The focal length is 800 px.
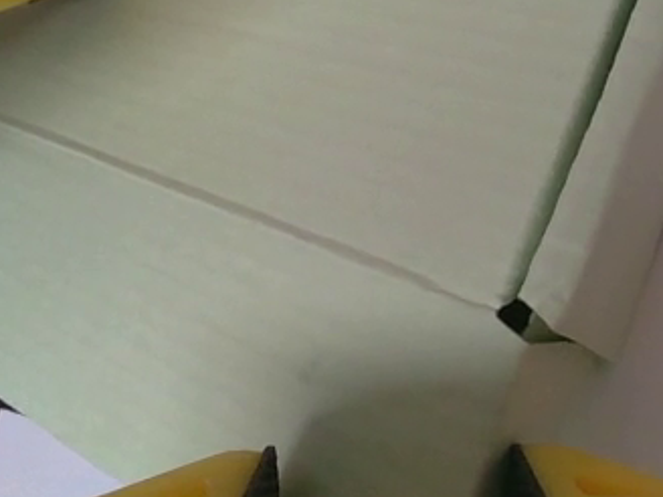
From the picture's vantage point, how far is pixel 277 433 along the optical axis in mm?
98

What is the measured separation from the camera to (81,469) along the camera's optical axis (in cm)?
16.1

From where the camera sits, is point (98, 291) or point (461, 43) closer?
point (461, 43)

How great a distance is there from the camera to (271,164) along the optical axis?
0.106 meters

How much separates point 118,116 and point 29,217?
22 mm

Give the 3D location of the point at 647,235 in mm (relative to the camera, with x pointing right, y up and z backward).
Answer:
(44, 2, -108)

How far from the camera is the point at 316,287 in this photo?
99 millimetres

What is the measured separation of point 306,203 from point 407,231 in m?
0.015

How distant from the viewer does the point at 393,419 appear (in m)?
0.090

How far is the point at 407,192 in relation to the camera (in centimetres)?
9.5

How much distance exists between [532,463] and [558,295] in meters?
0.018

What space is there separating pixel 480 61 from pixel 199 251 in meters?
0.045

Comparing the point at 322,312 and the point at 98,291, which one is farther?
the point at 98,291

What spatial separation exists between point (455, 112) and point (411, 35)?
1.3 centimetres

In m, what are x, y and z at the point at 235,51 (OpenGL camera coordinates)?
(-0.014, 0.028, -0.115)

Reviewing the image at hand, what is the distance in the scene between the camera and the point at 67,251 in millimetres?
122

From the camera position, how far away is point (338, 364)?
0.095 meters

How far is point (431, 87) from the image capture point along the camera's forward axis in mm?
97

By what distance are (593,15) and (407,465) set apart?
0.181 feet

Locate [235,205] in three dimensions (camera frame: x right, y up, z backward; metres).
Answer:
(-0.013, 0.006, -0.108)
